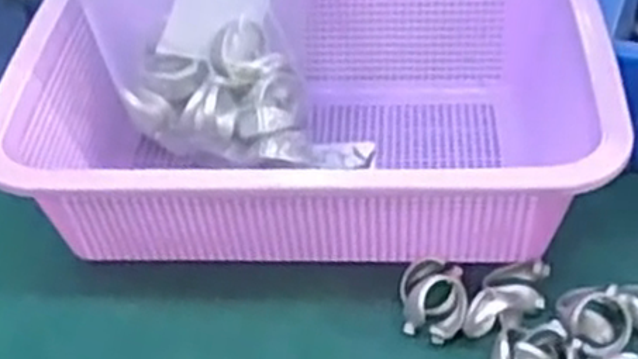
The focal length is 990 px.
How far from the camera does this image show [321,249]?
1.443ft

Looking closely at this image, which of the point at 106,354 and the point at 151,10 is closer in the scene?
the point at 106,354

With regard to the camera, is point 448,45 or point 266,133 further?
point 448,45

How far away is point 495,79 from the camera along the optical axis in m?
0.538

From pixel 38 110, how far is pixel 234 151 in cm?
9.4

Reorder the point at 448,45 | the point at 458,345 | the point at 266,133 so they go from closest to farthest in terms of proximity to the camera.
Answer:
the point at 458,345 → the point at 266,133 → the point at 448,45

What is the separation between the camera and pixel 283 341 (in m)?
0.413

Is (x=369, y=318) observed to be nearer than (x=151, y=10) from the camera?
Yes

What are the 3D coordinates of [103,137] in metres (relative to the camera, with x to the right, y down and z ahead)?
(-0.110, -0.021, 0.505)

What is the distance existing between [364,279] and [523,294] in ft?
0.224

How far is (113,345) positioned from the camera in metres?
0.418

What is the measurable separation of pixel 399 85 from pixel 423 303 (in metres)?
0.173

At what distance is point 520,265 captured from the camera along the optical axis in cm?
42.6

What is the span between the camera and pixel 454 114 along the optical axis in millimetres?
534

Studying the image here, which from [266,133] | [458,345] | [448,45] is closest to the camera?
[458,345]

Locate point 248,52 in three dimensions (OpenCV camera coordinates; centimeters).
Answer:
(-3.5, -6.3, 50.0)

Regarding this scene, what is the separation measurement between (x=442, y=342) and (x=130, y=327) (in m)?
0.134

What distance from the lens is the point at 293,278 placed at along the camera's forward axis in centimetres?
43.8

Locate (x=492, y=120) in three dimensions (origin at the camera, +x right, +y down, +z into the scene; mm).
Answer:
(90, -31, 519)

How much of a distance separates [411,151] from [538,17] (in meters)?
0.090

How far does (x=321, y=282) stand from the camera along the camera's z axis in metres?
0.435

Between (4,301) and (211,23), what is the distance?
6.44 inches

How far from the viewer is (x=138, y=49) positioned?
0.477 m
